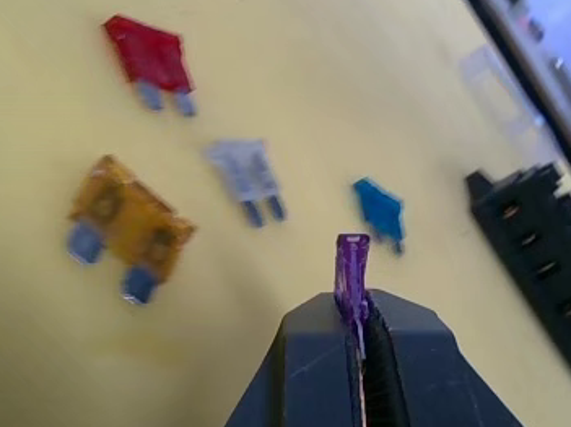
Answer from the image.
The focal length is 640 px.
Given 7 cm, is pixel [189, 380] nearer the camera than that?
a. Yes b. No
b. No
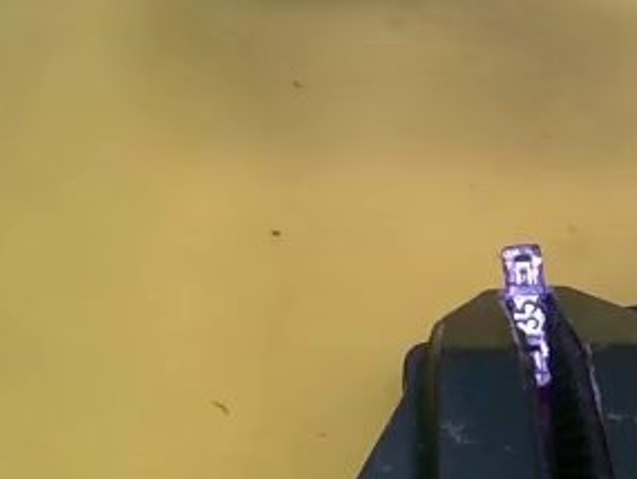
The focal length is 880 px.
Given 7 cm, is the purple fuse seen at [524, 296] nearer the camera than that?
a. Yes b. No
b. No
